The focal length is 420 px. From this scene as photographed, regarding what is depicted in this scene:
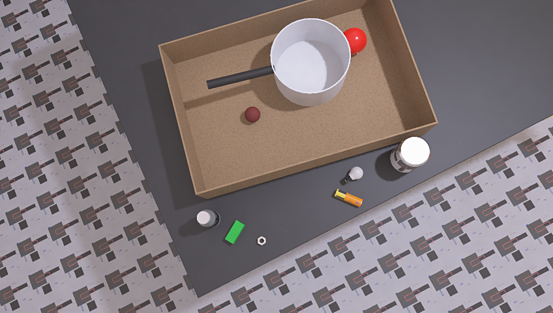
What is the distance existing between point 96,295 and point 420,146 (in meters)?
1.582

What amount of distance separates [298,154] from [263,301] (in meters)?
0.957

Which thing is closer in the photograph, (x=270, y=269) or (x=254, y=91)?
(x=254, y=91)

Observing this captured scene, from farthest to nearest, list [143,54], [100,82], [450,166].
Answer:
1. [100,82]
2. [143,54]
3. [450,166]

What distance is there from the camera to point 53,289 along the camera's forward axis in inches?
74.53

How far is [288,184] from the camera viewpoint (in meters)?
1.111

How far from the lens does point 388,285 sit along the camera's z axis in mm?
1807

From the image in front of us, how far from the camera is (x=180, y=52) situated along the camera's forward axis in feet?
3.734

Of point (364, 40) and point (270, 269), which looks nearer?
point (364, 40)

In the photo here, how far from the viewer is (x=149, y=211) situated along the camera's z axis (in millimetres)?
1931

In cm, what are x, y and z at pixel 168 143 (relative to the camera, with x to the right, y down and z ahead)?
(-29.6, -3.5, 115.2)

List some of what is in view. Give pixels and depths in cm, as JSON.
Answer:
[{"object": "ball", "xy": [252, 114], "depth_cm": 110.6}, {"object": "bulb", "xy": [354, 174], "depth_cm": 107.5}, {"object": "battery", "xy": [348, 197], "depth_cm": 107.4}, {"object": "can", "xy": [410, 154], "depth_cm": 99.6}]

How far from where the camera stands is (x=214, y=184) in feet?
3.675

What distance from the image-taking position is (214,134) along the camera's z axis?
1.145 meters

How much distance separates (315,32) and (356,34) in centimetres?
10.9

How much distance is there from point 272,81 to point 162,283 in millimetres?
1158

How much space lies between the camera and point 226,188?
104.4 cm

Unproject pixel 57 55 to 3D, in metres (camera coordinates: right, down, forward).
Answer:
(-1.094, -0.504, 2.104)
